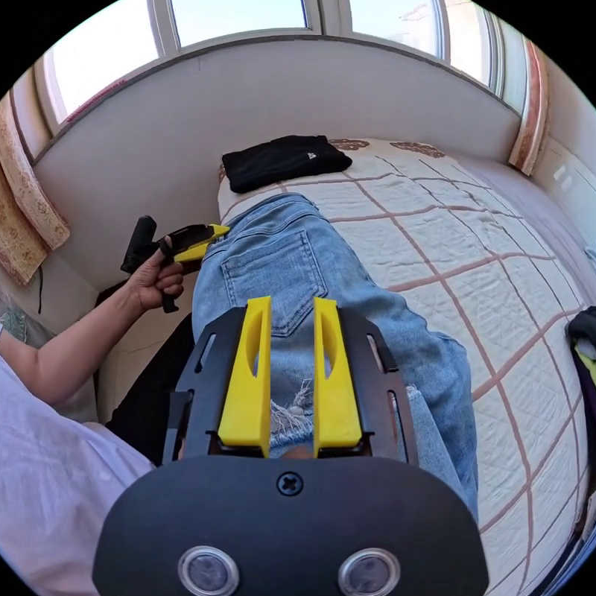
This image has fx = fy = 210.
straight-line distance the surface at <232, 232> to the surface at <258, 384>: 28.3 cm
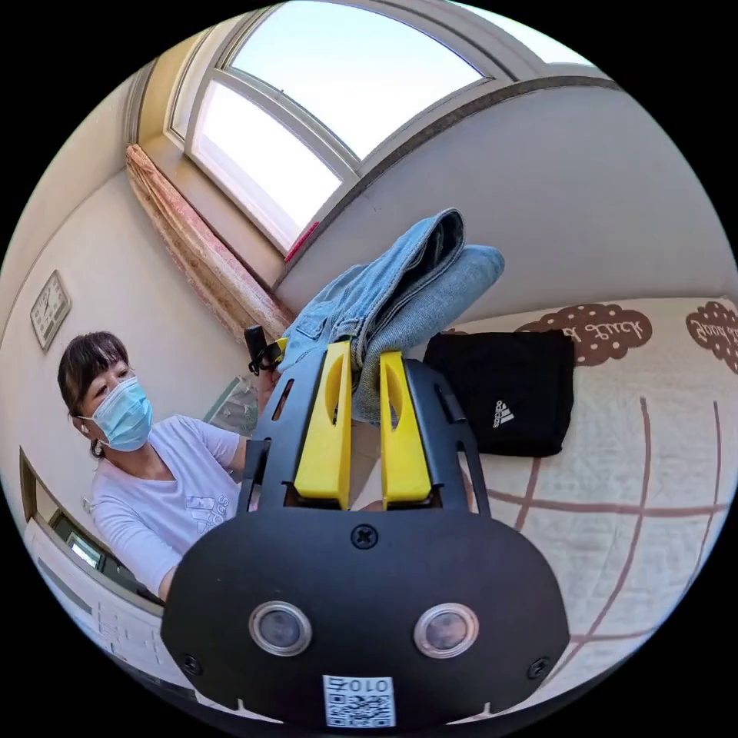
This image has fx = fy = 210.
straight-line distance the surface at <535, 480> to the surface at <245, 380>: 141.2 cm
